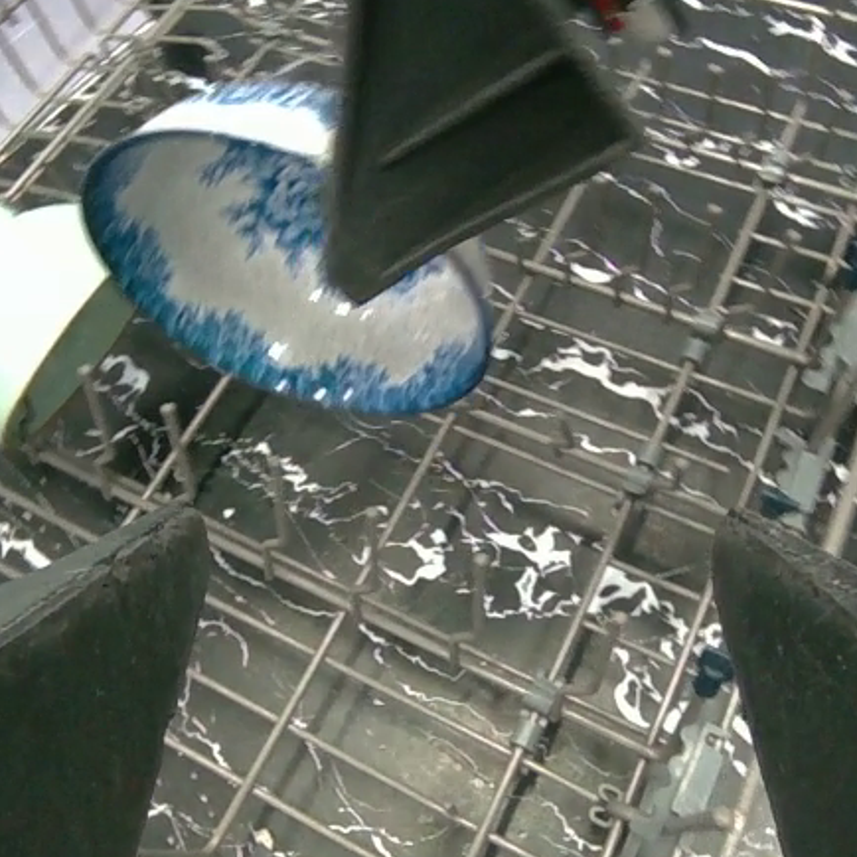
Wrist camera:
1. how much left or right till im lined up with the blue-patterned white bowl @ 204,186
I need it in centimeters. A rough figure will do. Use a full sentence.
The left/right gap between the gripper fingers and the blue-patterned white bowl @ 204,186 measures 8 cm to the left.
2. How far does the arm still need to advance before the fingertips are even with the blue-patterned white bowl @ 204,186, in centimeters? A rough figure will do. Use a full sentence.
In the pointing direction, the distance still to close between the jaws and the blue-patterned white bowl @ 204,186 is 13 cm.
